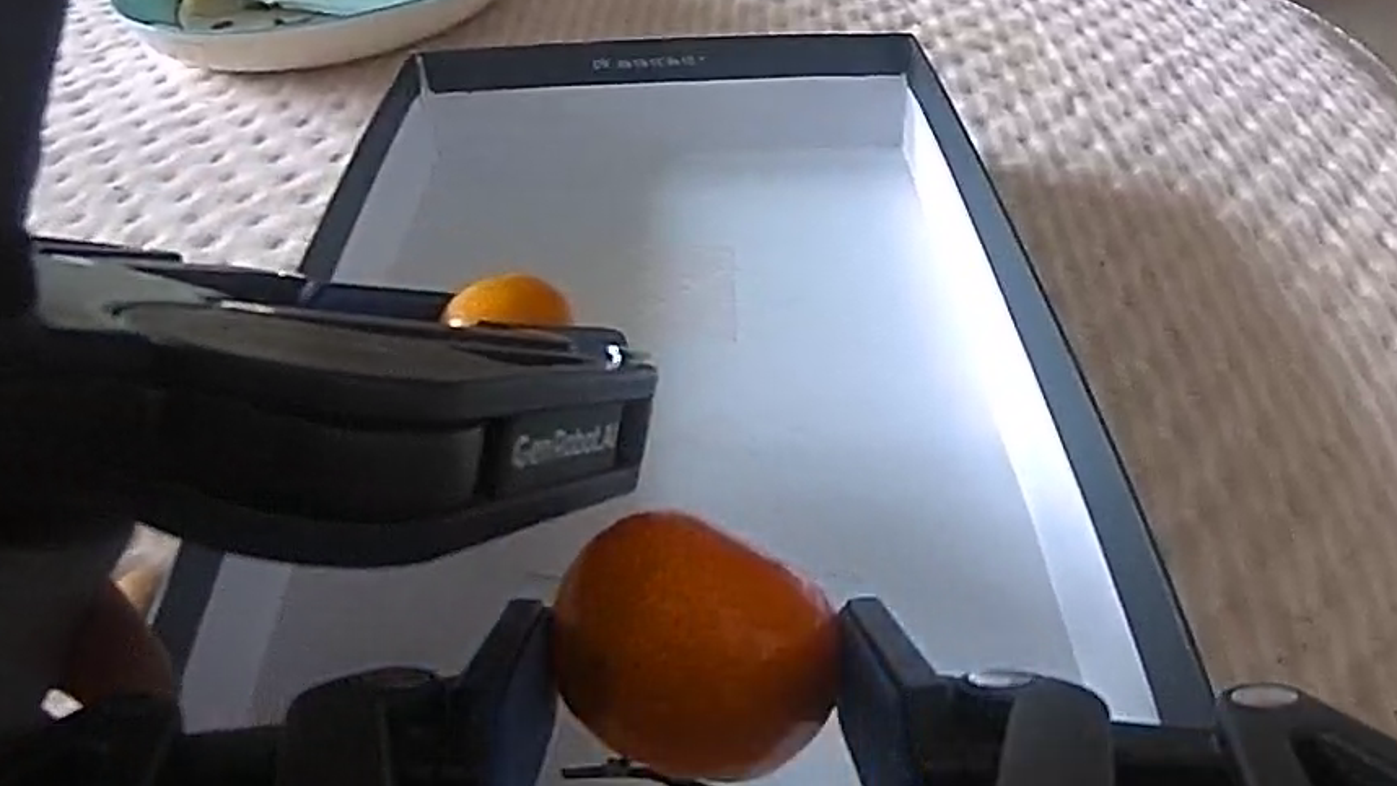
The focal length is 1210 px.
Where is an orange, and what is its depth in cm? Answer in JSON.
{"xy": [691, 650], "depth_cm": 11.9}
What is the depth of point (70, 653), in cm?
14.6
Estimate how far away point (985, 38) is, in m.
0.518
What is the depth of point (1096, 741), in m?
0.082
